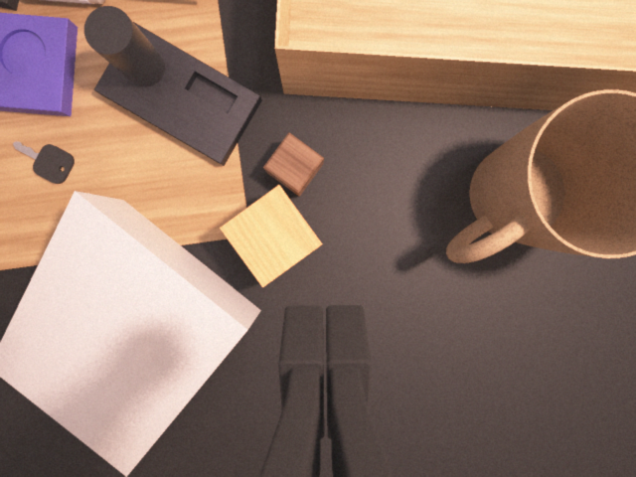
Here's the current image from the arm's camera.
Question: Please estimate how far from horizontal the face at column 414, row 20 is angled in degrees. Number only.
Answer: 0

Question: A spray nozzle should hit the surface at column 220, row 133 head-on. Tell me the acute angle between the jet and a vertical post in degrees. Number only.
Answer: 0

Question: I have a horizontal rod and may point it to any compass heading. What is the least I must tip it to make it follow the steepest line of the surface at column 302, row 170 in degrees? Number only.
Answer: 0

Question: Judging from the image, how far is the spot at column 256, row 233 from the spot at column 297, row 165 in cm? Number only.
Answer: 5.5

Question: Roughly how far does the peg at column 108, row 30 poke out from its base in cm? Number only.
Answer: 5.6

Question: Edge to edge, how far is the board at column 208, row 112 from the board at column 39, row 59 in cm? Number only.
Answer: 2.0

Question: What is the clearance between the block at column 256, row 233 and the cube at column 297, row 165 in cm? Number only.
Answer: 0.4

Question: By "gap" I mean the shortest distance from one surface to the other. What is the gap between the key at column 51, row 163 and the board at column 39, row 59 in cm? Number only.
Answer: 2.1

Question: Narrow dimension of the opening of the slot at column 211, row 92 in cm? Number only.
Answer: 1.4

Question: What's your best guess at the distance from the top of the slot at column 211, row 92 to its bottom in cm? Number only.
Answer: 0.8

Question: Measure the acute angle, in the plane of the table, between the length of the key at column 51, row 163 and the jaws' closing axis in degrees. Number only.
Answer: 29

